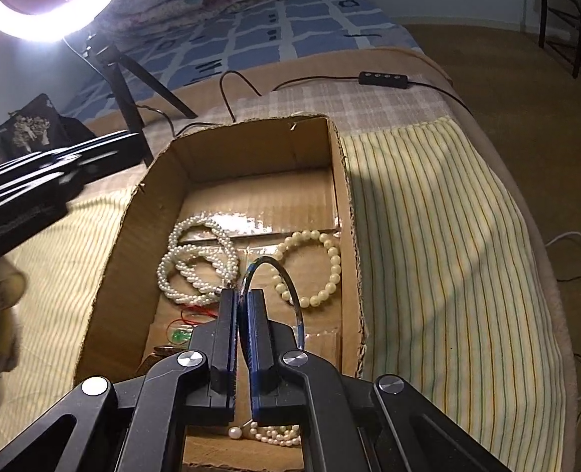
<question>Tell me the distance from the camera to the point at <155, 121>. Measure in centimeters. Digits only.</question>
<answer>45.0</answer>
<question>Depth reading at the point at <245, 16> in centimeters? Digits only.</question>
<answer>78.5</answer>
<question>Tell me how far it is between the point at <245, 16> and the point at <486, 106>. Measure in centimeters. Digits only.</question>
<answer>84.1</answer>
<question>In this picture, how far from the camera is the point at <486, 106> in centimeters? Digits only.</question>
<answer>82.0</answer>
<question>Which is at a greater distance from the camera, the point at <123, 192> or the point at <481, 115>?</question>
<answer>point at <481, 115></answer>
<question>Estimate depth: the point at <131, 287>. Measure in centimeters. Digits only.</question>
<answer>22.2</answer>
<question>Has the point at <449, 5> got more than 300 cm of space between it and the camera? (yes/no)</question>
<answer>no</answer>
